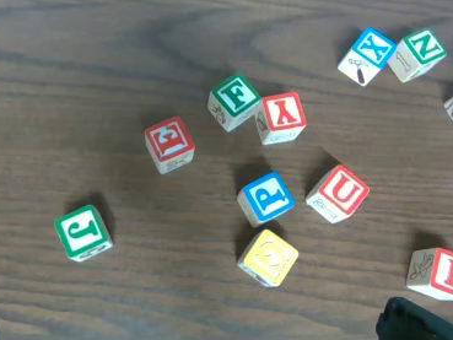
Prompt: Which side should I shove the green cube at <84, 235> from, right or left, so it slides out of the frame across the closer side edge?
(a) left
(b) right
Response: (b)

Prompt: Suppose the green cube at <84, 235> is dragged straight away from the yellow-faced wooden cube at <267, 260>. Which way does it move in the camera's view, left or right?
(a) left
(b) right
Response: (a)

